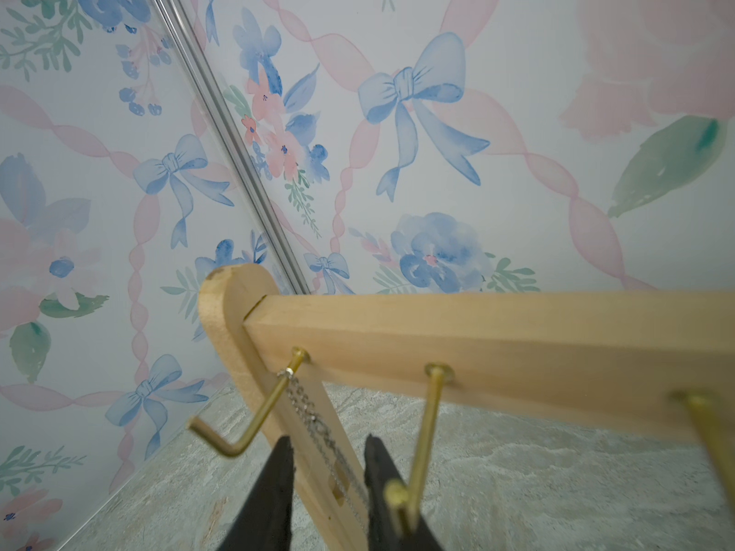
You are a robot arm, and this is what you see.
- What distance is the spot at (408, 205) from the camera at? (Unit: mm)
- 466 millimetres
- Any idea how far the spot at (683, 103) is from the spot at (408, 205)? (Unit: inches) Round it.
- 11 inches
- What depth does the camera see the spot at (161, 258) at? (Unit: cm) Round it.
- 55 centimetres
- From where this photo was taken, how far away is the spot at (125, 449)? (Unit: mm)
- 540 millimetres
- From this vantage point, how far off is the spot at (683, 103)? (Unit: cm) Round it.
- 27 centimetres
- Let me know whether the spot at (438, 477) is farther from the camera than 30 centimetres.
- Yes
